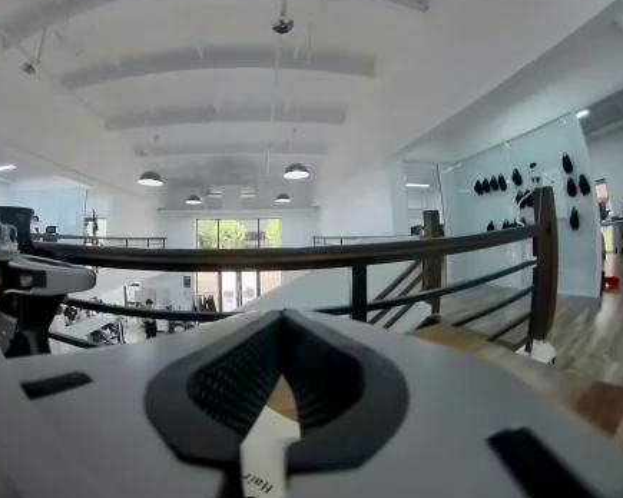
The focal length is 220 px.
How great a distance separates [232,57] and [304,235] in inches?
210.98

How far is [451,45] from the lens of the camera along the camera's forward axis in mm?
1408

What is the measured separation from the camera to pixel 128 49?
5.138 feet

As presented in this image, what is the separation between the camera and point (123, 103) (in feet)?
8.66

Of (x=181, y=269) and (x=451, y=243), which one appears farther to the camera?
(x=451, y=243)

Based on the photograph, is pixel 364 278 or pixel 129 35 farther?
pixel 129 35

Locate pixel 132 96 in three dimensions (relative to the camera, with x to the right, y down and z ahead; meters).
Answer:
(-3.331, -2.734, 2.538)

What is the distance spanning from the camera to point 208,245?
20.397ft

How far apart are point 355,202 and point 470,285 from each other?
13.197ft

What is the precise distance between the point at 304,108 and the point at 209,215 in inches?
167.24

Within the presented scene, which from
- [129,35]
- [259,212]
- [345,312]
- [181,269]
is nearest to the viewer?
[181,269]

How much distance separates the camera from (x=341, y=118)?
410.5 centimetres

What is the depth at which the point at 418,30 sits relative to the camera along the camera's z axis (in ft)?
5.54

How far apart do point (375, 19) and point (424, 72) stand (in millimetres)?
961

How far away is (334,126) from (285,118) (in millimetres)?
1182

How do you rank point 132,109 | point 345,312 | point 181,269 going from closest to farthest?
point 181,269 < point 345,312 < point 132,109

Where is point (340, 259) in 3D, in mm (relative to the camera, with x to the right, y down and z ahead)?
(100, 39, 769)

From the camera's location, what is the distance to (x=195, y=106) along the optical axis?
10.799 feet

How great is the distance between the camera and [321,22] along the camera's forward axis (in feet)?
5.93

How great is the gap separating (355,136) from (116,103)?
16.236 ft

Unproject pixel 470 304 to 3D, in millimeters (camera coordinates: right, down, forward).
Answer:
(2223, 843, 2786)

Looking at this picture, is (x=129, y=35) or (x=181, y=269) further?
(x=129, y=35)

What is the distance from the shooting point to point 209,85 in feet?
9.06
